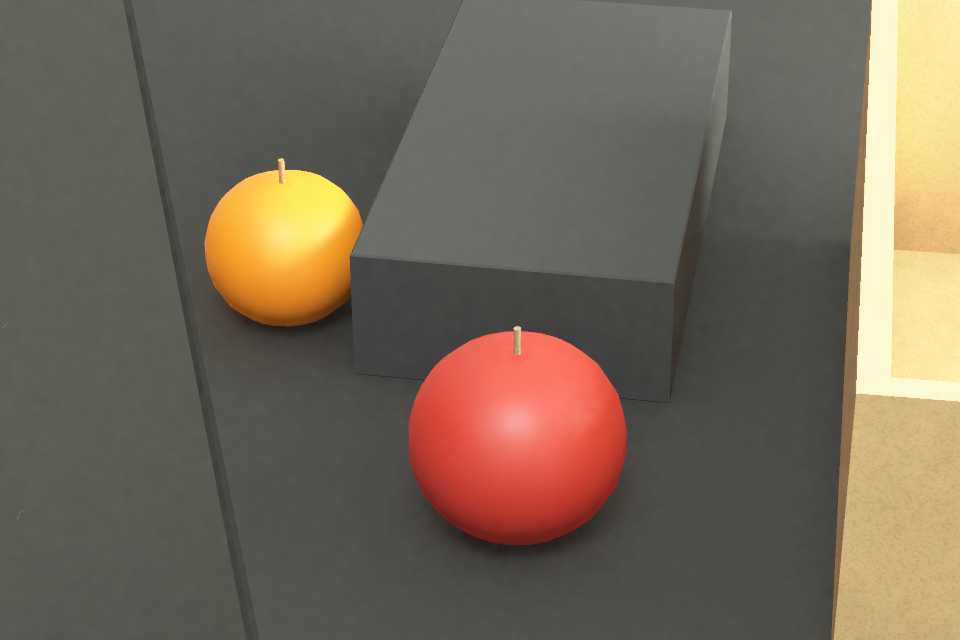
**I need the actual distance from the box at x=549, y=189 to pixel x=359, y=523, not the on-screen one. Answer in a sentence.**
I get 17.4 cm.

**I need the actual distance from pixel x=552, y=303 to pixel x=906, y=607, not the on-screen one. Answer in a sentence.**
I get 21.2 cm.

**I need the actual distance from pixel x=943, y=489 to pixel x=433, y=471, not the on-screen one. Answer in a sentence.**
I get 18.3 cm.

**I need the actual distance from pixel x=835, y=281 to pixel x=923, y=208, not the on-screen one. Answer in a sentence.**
I get 4.9 cm.

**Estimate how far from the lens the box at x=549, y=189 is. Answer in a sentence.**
It's 96.3 cm away.

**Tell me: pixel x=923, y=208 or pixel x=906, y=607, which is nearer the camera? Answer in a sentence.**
Pixel x=906, y=607 is closest.

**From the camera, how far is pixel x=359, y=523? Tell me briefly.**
Depth: 86.8 cm.

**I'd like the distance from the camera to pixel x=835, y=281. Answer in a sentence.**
It's roughly 100.9 cm from the lens.

